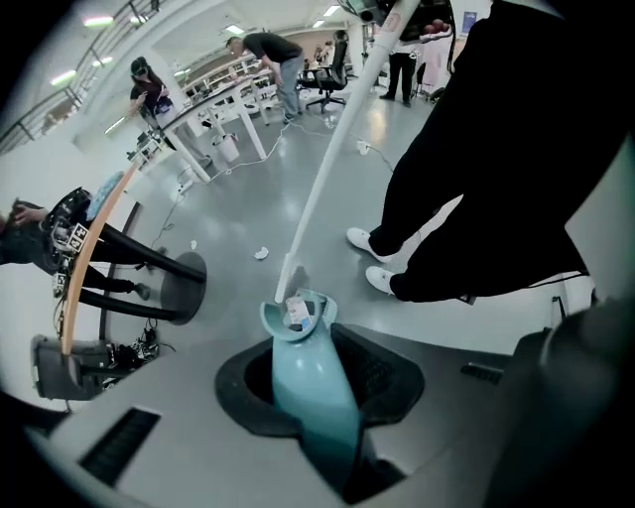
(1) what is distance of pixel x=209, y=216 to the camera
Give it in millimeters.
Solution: ~1133 mm
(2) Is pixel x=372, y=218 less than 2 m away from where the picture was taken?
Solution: Yes
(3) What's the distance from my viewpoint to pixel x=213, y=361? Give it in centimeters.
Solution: ~67.2 cm
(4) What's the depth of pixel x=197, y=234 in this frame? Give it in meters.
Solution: ~1.075 m
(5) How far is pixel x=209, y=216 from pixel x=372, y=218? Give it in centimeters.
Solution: ~131.9 cm
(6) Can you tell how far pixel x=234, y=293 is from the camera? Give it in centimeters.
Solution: ~83.4 cm
